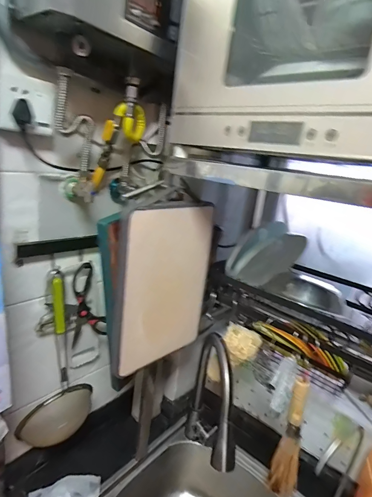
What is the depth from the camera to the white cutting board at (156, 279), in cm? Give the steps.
Opposite edges: (169, 201), (155, 361)
Physical span parallel to the image plane ≈ 31.7 cm
Span in pixels = √((169 - 155)² + (361 - 201)²) = 161 px
Focal length ≈ 320 px
Depth = focal length · physical span / span in pixels = 320 · 31.7 / 161 = 63.0 cm
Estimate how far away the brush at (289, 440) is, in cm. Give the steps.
Opposite edges: (299, 377), (279, 496)
Physical span parallel to the image plane ≈ 23.4 cm
Span in pixels = √((299 - 279)² + (496 - 377)²) = 121 px
Depth = focal length · physical span / span in pixels = 320 · 23.4 / 121 = 61.9 cm
